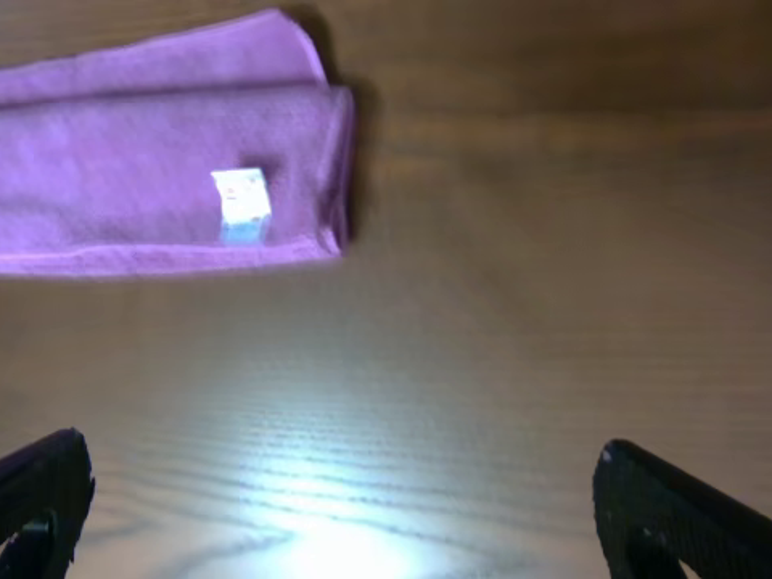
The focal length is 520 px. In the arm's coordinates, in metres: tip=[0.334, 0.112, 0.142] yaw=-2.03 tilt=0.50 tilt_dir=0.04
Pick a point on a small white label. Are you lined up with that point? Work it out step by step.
Small white label: pixel (240, 184)
Spot straight below the gripper: (421, 365)
Gap right in the picture ≈ -0.075 m
Gap up in the picture ≈ 0.080 m
Picture right, in the arm's axes = (cos(yaw), sin(yaw)) = (cos(-2.03), sin(-2.03)) = (-0.443, -0.896)
Picture up, in the arm's axes = (-sin(yaw), cos(yaw)) = (0.896, -0.443)
Move = gap right · picture right + gap up · picture up = -0.075 · (-0.443, -0.896) + 0.080 · (0.896, -0.443) = (0.105, 0.032) m
New position = tip + move = (0.334, 0.112) + (0.105, 0.032) = (0.439, 0.144) m
Length of the move = √(0.105² + 0.032²) = 0.110 m
Lined up (within 0.02 m)? 0.110 ≥ 0.02, so no
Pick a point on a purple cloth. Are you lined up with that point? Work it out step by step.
Purple cloth: pixel (26, 171)
Spot straight below the gripper: (421, 365)
Gap right in the picture ≈ -0.203 m
Gap up in the picture ≈ 0.095 m
Picture right, in the arm's axes = (cos(yaw), sin(yaw)) = (cos(-2.03), sin(-2.03)) = (-0.443, -0.896)
Picture up, in the arm's axes = (-sin(yaw), cos(yaw)) = (0.896, -0.443)
Move = gap right · picture right + gap up · picture up = -0.203 · (-0.443, -0.896) + 0.095 · (0.896, -0.443) = (0.175, 0.140) m
New position = tip + move = (0.334, 0.112) + (0.175, 0.140) = (0.509, 0.252) m
Length of the move = √(0.175² + 0.140²) = 0.224 m
Lined up (within 0.02 m)? 0.224 ≥ 0.02, so no
